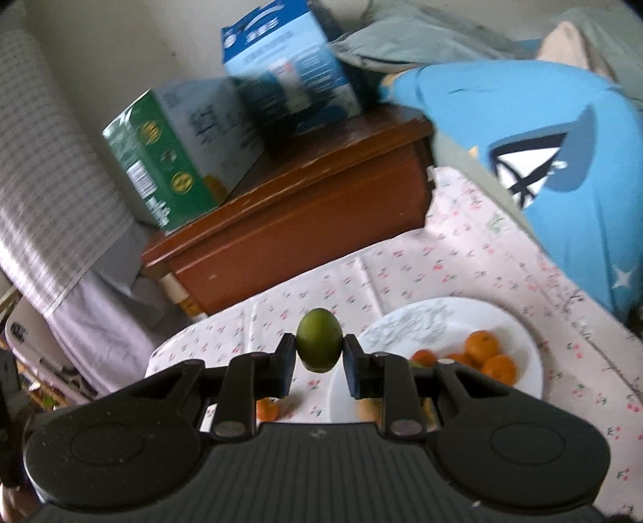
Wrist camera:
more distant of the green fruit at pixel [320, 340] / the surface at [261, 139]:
The surface at [261, 139]
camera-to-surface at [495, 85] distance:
6.9in
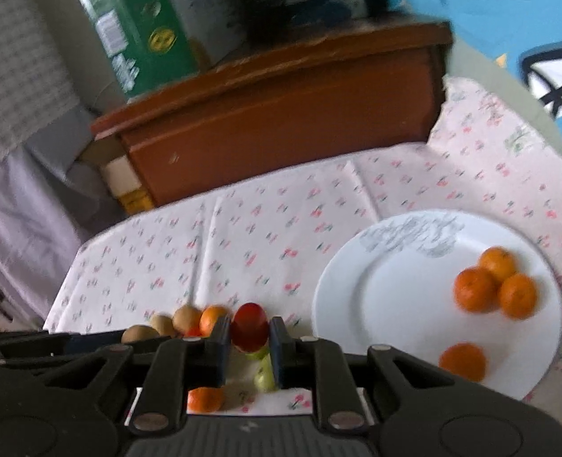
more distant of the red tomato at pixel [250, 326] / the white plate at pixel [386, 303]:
The white plate
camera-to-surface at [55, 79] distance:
21.7in
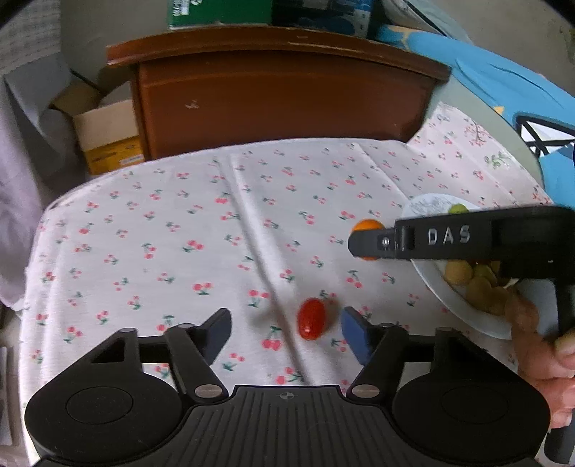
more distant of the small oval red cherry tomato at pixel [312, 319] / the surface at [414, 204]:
The surface at [414, 204]
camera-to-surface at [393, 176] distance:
13.5in
